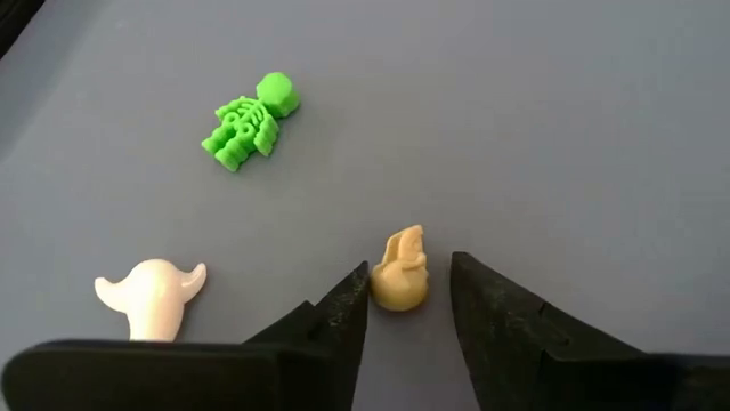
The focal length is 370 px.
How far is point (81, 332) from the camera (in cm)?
10.8
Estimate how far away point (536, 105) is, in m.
0.123
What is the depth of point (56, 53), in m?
0.137
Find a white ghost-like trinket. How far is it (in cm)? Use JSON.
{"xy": [149, 293], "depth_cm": 9.9}
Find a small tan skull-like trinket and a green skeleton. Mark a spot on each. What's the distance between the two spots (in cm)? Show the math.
Small tan skull-like trinket: pixel (398, 274), depth ~ 9.6 cm
Green skeleton: pixel (248, 121), depth ~ 11.5 cm
Gap in the image plane ~ 6.3 cm
Depth gap = 11.5 - 9.6 = 1.9 cm
Distance = sqrt(gap in the image plane**2 + depth gap**2) = sqrt(6.3**2 + 1.9**2) = 6.6 cm
